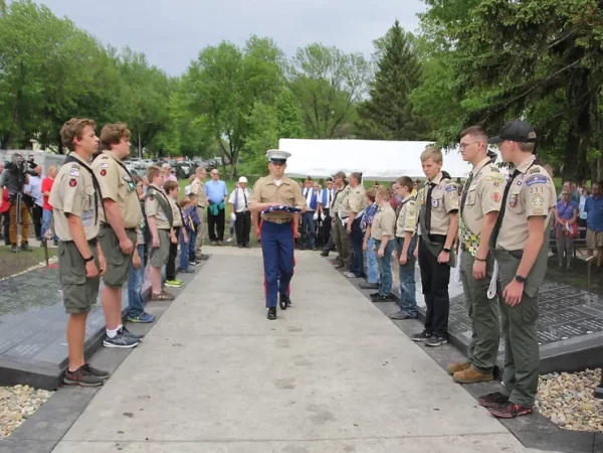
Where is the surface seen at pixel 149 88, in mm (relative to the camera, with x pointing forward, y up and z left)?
(67000, 15801, 17410)

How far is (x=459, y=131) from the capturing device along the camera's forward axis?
9555mm

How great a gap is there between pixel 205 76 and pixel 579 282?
5400 cm

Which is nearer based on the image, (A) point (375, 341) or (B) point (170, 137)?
(A) point (375, 341)

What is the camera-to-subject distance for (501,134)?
4.16 m

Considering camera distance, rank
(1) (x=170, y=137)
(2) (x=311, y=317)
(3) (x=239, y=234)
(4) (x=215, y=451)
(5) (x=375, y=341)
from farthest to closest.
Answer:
(1) (x=170, y=137)
(3) (x=239, y=234)
(2) (x=311, y=317)
(5) (x=375, y=341)
(4) (x=215, y=451)

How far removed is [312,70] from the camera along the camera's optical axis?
58812 mm

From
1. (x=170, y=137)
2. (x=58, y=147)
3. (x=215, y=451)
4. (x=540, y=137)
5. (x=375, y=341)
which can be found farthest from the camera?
(x=170, y=137)

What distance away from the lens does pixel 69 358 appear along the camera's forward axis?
466cm

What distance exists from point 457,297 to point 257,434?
15.1 feet

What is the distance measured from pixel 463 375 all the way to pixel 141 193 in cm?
599

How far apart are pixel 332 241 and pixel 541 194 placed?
10.2 m

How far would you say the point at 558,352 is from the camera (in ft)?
16.4

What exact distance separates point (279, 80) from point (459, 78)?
5267 cm

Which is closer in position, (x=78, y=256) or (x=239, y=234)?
(x=78, y=256)

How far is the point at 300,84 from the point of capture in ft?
192

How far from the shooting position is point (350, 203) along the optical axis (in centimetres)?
997

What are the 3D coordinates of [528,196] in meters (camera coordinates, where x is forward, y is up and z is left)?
(3.87, 0.20, -1.50)

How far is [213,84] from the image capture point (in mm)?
58750

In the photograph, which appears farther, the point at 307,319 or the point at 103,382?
the point at 307,319

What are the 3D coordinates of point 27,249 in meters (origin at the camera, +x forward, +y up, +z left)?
(12.23, -0.47, 5.71)

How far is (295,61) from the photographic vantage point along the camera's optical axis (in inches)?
2354

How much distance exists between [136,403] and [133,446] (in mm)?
730
